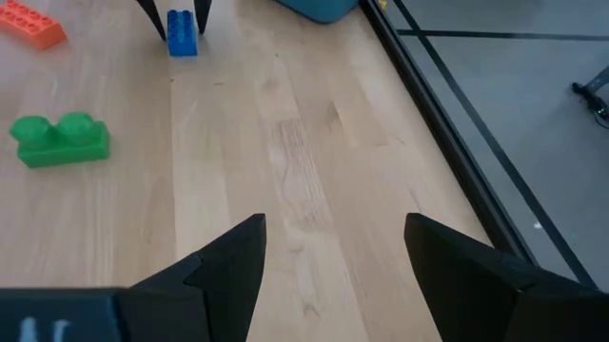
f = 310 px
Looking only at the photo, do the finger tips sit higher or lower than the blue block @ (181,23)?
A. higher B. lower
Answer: B
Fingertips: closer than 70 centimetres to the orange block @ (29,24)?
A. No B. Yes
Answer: B
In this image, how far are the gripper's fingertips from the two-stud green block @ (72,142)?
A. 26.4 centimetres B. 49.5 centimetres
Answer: A
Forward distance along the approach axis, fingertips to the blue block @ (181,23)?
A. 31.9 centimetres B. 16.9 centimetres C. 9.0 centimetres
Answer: A
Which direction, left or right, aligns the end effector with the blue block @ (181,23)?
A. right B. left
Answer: B
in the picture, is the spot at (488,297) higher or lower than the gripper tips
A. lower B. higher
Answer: A
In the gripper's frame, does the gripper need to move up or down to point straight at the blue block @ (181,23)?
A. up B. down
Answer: A
